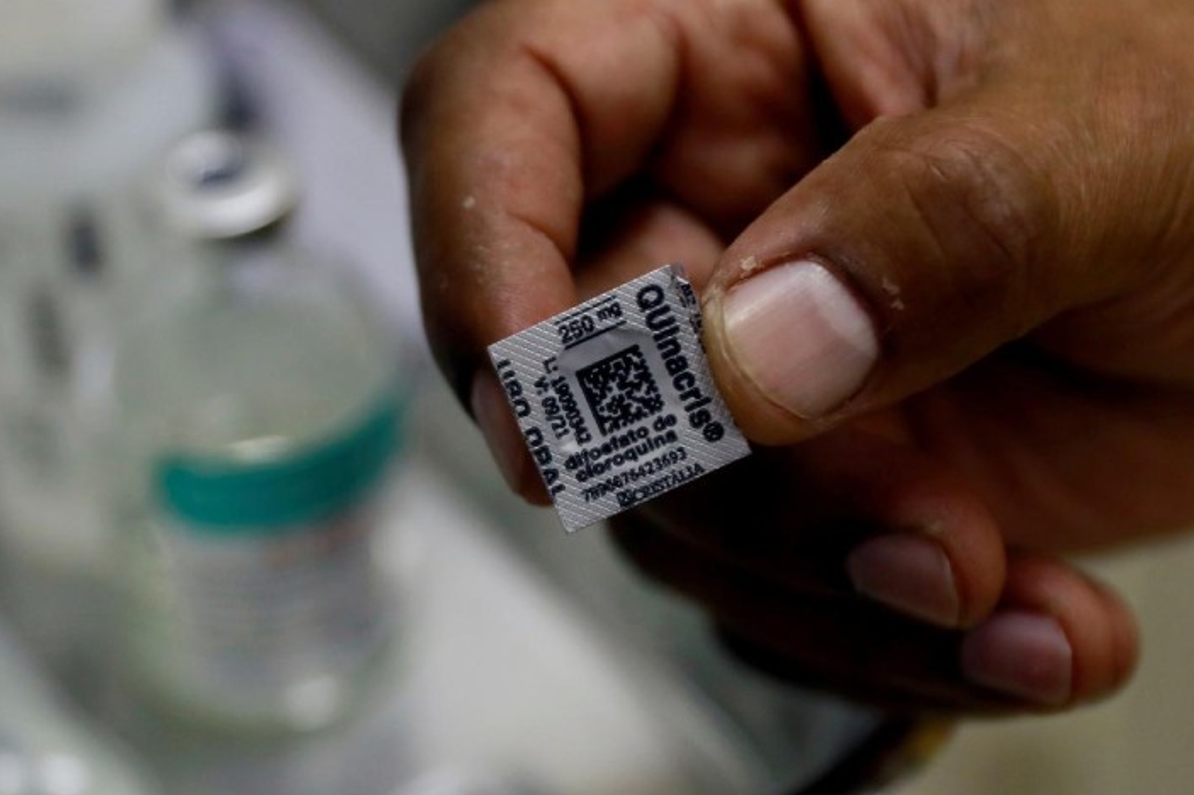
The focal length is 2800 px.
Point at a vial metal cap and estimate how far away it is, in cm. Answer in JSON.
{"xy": [225, 186], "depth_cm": 38.8}
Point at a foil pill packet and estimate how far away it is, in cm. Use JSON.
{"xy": [617, 398], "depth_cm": 29.3}
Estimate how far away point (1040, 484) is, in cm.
39.1
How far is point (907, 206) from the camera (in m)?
0.291
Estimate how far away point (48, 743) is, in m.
0.392
